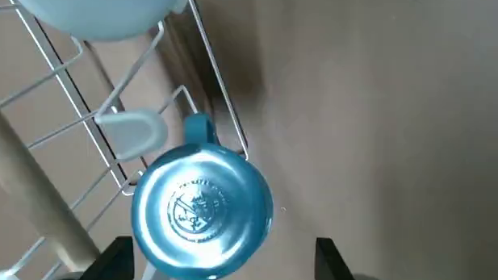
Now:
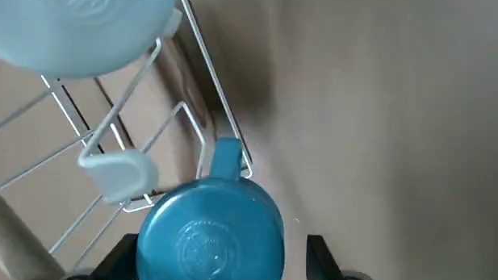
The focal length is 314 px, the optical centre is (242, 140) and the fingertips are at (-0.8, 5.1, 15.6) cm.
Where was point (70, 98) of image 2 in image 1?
[73, 82]
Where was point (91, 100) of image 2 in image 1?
[94, 82]
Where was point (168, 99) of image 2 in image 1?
[168, 84]
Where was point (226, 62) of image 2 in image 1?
[223, 50]
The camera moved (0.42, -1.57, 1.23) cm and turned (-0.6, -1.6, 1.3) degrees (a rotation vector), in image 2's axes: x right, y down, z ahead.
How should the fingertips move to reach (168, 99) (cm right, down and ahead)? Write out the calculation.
Same point in image 1: (168, 84)
Lens distortion: small
Corrected for the turn = (168, 84) rotated by (0.6, 1.6, -1.3) degrees = (176, 83)
Parallax in y = 83 − 99 = -16 px
Pixels from centre = 83 − 140 = -57 px
Depth = (focal length × move down − pixels from centre × move ahead) ÷ parallax = (314 × (-1.57) − (-57) × 1.23) ÷ (-16) = (-492.98 − (-70.11)) ÷ (-16) = -422.87 ÷ (-16) = 26.4 cm
Right of the camera = (x − centre x) × depth ÷ focal length = (168 − 242) × 26.4 ÷ 314 = -6.2 cm
Down from the camera = (y − centre y) × depth ÷ focal length = (99 − 140) × 26.4 ÷ 314 = -3.4 cm
From the fingertips = (right, down, depth) − fingertips = (-6.2, -3.4, 26.4) − (-0.8, 5.1, 15.6) = (-5.4, -8.5, 10.8) cm
Is that point where the fingertips would close? no
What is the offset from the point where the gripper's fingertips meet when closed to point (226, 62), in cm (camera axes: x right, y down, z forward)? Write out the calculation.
Same point in image 1: (223, 50)
Lens distortion: small
Corrected for the turn = (223, 50) rotated by (0.6, 1.6, -1.3) degrees = (230, 47)
Parallax in y = 47 − 62 = -15 px
Pixels from centre = 47 − 140 = -93 px
Depth = (focal length × move down − pixels from centre × move ahead) ÷ parallax = (314 × (-1.57) − (-93) × 1.23) ÷ (-15) = (-492.98 − (-114.39)) ÷ (-15) = -378.59 ÷ (-15) = 25.2 cm
Right of the camera = (x − centre x) × depth ÷ focal length = (226 − 242) × 25.2 ÷ 314 = -1.3 cm
Down from the camera = (y − centre y) × depth ÷ focal length = (62 − 140) × 25.2 ÷ 314 = -6.3 cm
From the fingertips = (right, down, depth) − fingertips = (-1.3, -6.3, 25.2) − (-0.8, 5.1, 15.6) = (-0.5, -11.4, 9.6) cm
Is that point where the fingertips would close? no
